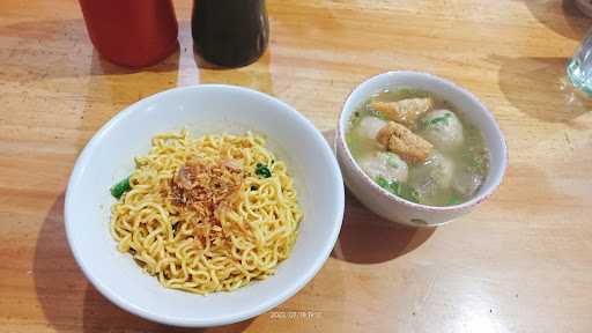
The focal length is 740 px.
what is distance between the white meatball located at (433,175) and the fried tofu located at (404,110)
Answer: 5.6 centimeters
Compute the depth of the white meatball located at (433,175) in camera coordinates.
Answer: 52.8 centimeters
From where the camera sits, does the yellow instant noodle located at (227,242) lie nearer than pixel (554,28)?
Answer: yes
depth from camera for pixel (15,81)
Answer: 61.0 centimeters
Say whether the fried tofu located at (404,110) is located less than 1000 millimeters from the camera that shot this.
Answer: yes
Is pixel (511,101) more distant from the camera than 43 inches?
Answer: no
